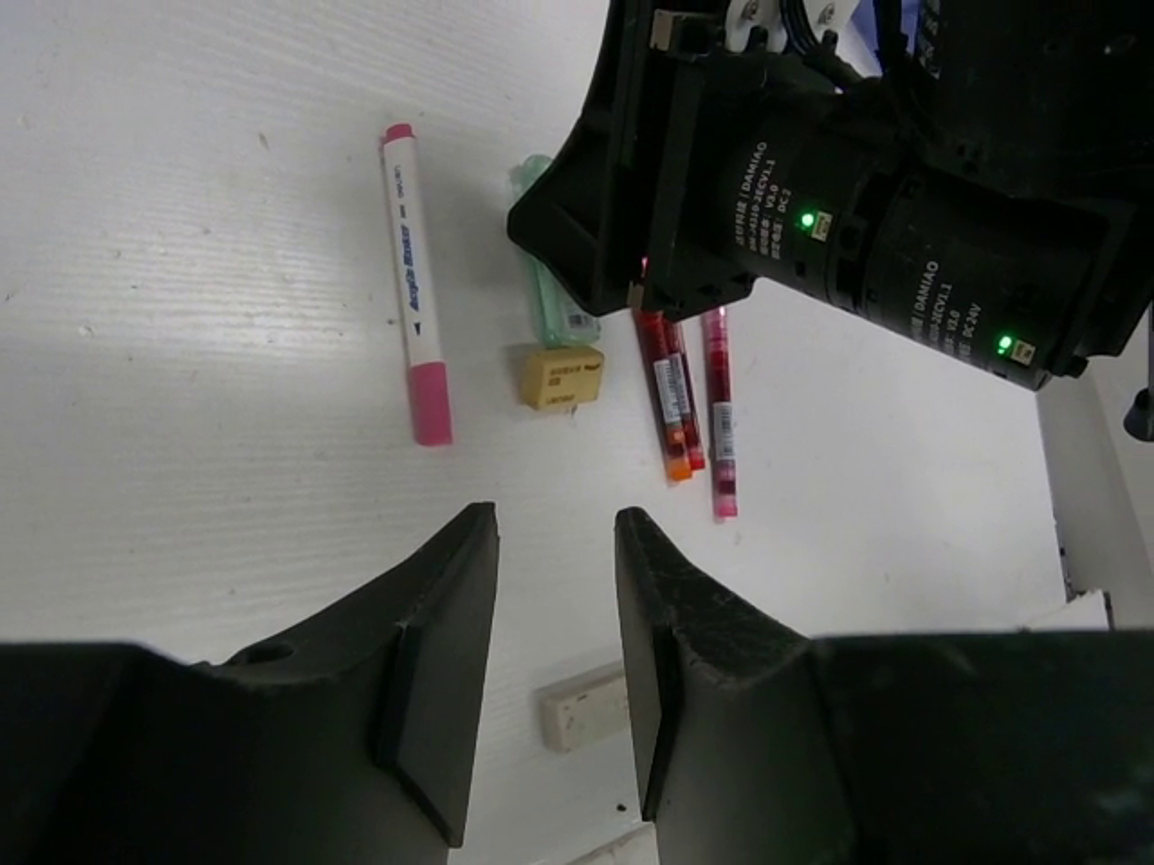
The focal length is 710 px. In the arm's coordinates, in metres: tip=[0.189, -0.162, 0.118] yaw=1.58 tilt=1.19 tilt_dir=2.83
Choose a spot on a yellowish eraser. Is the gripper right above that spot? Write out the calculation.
Yellowish eraser: at (563, 377)
Spot straight below the gripper: (355, 544)
Gap right in the picture ~ 0.076 m
Gap up in the picture ~ 0.067 m
Picture right, in the arm's axes = (cos(yaw), sin(yaw)) = (cos(1.58), sin(1.58)) = (-0.009, 1.000)
Picture up, in the arm's axes = (-sin(yaw), cos(yaw)) = (-1.000, -0.009)
Move = gap right * picture right + gap up * picture up = 0.076 * (-0.009, 1.000) + 0.067 * (-1.000, -0.009) = (-0.068, 0.075) m
Goal = tip + move = (0.189, -0.162) + (-0.068, 0.075) = (0.121, -0.087) m
Length of the move = sqrt((-0.068)**2 + 0.075**2) = 0.101 m
Lined up (within 0.02 m)? 0.101 >= 0.02, so no
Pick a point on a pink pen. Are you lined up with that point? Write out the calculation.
Pink pen: at (718, 406)
Spot straight below the gripper: (355, 544)
Gap right in the picture ~ 0.183 m
Gap up in the picture ~ 0.073 m
Picture right, in the arm's axes = (cos(yaw), sin(yaw)) = (cos(1.58), sin(1.58)) = (-0.009, 1.000)
Picture up, in the arm's axes = (-sin(yaw), cos(yaw)) = (-1.000, -0.009)
Move = gap right * picture right + gap up * picture up = 0.183 * (-0.009, 1.000) + 0.073 * (-1.000, -0.009) = (-0.075, 0.182) m
Goal = tip + move = (0.189, -0.162) + (-0.075, 0.182) = (0.114, 0.020) m
Length of the move = sqrt((-0.075)**2 + 0.182**2) = 0.197 m
Lined up (within 0.02 m)? 0.197 >= 0.02, so no
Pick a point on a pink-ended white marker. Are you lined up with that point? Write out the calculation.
Pink-ended white marker: at (399, 143)
Spot straight below the gripper: (355, 544)
Gap right in the picture ~ 0.004 m
Gap up in the picture ~ 0.148 m
Picture right, in the arm's axes = (cos(yaw), sin(yaw)) = (cos(1.58), sin(1.58)) = (-0.009, 1.000)
Picture up, in the arm's axes = (-sin(yaw), cos(yaw)) = (-1.000, -0.009)
Move = gap right * picture right + gap up * picture up = 0.004 * (-0.009, 1.000) + 0.148 * (-1.000, -0.009) = (-0.148, 0.003) m
Goal = tip + move = (0.189, -0.162) + (-0.148, 0.003) = (0.041, -0.159) m
Length of the move = sqrt((-0.148)**2 + 0.003**2) = 0.148 m
Lined up (within 0.02 m)? 0.148 >= 0.02, so no
